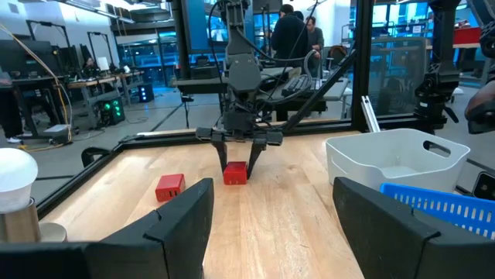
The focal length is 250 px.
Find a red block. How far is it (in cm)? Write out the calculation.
Position in the image: (236, 170)
Endpoints: (223, 173), (246, 173)
Apparent size = 246 − 223 = 23 px
Actual size ≈ 4.5 cm
Distance from the camera = focal length × actual size ÷ apparent size = 250 × 4.5 ÷ 23 = 48.9 cm
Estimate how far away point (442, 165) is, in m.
0.438
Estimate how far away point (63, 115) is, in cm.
410.8
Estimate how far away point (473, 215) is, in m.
0.284
